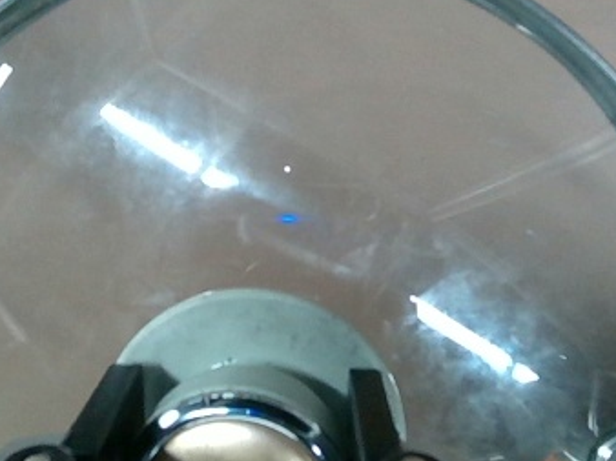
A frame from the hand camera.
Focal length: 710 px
(1) What is the distance between the camera and the spot at (547, 452)?
Solution: ~22.2 cm
(2) What is the distance between the camera and the spot at (154, 414)?
Solution: ~14.1 cm
(3) What is the distance between the camera and the spot at (511, 19)?
Solution: ~17.5 cm
(4) What is the distance between the camera and the spot at (434, 348)?
Solution: ~24.2 cm
(5) What is the distance between the camera and the spot at (587, 6)?
Solution: ~35.7 cm
(6) What is the distance between the camera and the spot at (374, 378)?
Solution: ~15.6 cm
